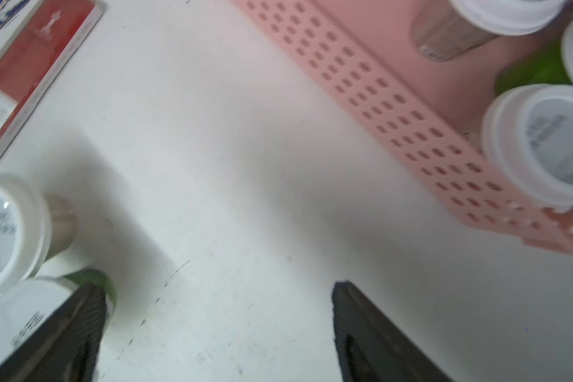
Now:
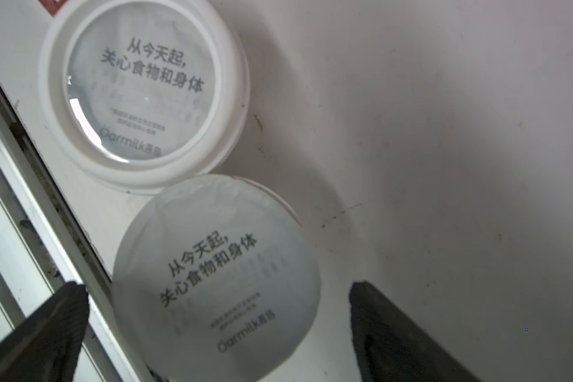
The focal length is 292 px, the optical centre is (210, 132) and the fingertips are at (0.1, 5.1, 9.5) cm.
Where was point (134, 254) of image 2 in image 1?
out of view
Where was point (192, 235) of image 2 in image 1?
[23, 318]
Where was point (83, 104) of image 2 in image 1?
out of view
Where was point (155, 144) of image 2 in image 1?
out of view
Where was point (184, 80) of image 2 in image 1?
[7, 229]
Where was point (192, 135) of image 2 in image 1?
[9, 259]
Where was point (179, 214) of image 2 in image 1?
[12, 308]
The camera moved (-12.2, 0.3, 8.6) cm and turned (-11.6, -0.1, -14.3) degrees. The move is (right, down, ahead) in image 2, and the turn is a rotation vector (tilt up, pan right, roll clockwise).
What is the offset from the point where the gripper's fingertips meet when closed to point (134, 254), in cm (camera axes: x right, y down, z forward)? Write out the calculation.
In image 1: out of view, so can't triangulate
Depth: about 10.0 cm
Right of the camera: about -2.6 cm
Down from the camera: about 3.9 cm
From the fingertips = (right, down, depth) - fingertips = (-2.6, 3.9, 10.0) - (0.1, 5.1, 9.5) = (-2.7, -1.2, 0.5) cm
Between the fingers? maybe
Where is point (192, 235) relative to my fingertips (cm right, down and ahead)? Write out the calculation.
In image 1: (23, 318)
Lens distortion: small
Corrected for the turn = (23, 318) rotated by (11.6, 0.1, 14.3) degrees = (9, 198)
Shift in x = 9 - 192 = -183 px
Pixels from centre = 9 - 210 = -201 px
Depth = (focal length * move right - pixels from centre * move ahead) / shift = (292 * (-12.2) - (-201) * 8.6) / (-183) = (-3562.4 - (-1728.6)) / (-183) = -1833.8 / (-183) = 10.0 cm
Right of the camera: about -0.6 cm
Down from the camera: about 3.3 cm
From the fingertips = (right, down, depth) - fingertips = (-0.6, 3.3, 10.0) - (0.1, 5.1, 9.5) = (-0.7, -1.8, 0.5) cm
Between the fingers? maybe
